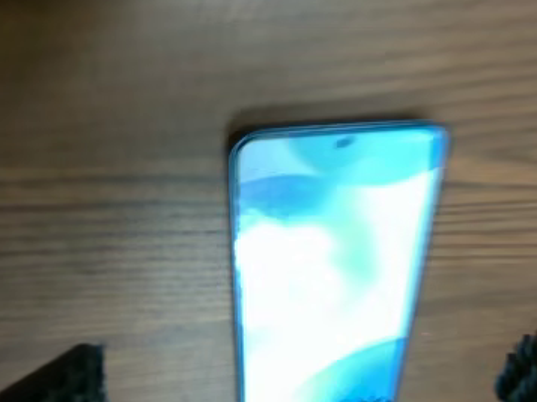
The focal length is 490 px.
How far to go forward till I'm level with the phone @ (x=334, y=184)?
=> 3.3 in more.
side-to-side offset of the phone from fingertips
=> 0.6 in right to line up with the phone.
